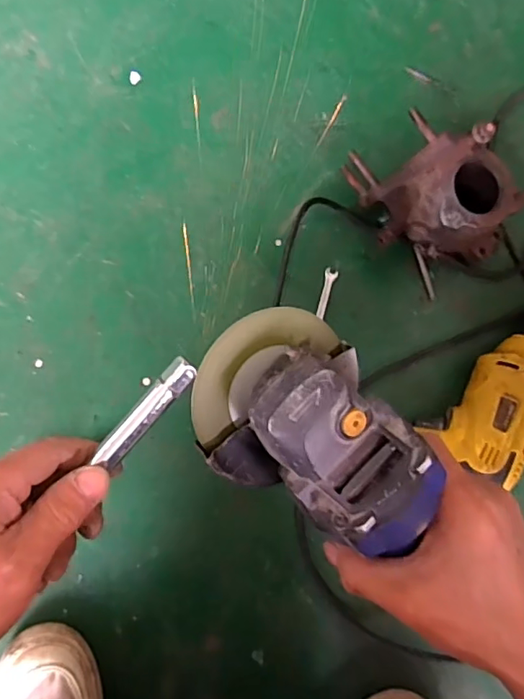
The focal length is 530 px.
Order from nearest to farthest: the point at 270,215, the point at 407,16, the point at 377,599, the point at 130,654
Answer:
the point at 377,599, the point at 130,654, the point at 270,215, the point at 407,16

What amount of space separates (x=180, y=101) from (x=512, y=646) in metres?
0.596

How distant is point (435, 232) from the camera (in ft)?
1.758

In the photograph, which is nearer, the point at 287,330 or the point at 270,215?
the point at 287,330

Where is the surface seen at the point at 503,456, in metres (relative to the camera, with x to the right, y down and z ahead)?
(0.233, 0.104, 0.534)

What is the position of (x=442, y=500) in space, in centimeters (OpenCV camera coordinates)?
(9.3, 7.9, 28.5)

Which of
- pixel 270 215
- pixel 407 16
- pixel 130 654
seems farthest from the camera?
pixel 407 16

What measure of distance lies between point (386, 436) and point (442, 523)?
5.7 cm

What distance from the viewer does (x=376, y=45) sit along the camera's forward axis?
0.674 meters

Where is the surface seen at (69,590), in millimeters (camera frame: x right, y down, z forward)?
(-195, 244, 520)

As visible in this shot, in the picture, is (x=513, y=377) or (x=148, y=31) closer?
(x=513, y=377)

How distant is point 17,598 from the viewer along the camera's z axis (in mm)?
233

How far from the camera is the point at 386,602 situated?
0.930ft

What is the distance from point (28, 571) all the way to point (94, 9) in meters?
0.639

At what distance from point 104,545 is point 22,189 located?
1.296 feet

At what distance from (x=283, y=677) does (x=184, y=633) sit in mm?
108

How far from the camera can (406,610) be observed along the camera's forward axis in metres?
0.280

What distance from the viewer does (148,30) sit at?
0.624 metres

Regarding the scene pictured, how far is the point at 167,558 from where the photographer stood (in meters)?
0.539

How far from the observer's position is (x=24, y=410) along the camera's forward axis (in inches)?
21.05

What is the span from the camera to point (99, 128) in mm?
594

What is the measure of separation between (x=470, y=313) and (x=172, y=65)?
0.446 m
